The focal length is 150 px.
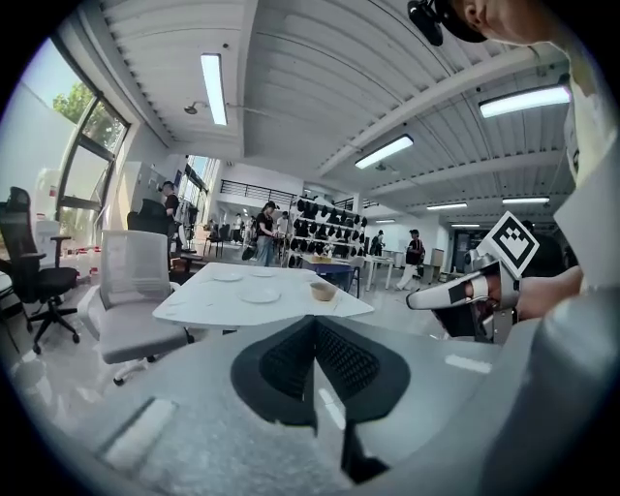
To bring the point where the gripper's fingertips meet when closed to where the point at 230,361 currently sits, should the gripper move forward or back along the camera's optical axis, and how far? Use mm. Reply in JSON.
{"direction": "back", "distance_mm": 57}

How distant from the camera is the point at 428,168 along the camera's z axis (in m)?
2.493

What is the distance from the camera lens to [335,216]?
350.8 cm

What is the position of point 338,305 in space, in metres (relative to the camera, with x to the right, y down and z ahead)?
(0.102, 0.235, 0.532)

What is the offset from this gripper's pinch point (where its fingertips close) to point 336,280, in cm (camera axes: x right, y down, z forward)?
(42.5, 57.7, 238.0)

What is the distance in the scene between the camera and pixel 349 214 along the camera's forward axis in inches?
142.36

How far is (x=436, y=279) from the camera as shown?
15.045 ft

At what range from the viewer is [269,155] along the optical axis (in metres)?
3.147

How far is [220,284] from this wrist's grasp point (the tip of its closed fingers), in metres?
0.587

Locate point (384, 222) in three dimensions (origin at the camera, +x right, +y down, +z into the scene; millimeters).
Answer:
(2945, -900, 5588)

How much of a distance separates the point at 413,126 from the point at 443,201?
3.572m

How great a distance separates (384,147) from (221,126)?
9.601ft

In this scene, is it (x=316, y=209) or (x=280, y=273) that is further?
(x=316, y=209)

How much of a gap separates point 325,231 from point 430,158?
8.936 ft

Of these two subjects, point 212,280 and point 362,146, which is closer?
point 212,280

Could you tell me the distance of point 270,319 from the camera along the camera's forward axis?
369mm

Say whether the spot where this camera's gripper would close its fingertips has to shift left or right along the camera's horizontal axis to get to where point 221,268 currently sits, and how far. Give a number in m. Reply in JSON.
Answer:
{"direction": "left", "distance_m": 0.528}

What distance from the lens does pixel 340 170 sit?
3.518m

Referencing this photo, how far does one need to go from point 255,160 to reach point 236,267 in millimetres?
3235

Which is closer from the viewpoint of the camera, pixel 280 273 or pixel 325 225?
pixel 280 273

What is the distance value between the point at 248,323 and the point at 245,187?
538.4 cm

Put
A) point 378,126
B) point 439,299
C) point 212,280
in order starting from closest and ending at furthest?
point 439,299, point 212,280, point 378,126

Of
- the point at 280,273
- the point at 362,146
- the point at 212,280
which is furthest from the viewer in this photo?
the point at 362,146

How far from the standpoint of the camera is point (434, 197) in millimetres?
3645

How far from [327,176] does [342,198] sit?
5.958 ft

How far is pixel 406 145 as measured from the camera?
1.643 metres

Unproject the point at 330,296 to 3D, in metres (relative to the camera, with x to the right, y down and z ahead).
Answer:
(0.075, 0.207, 0.554)
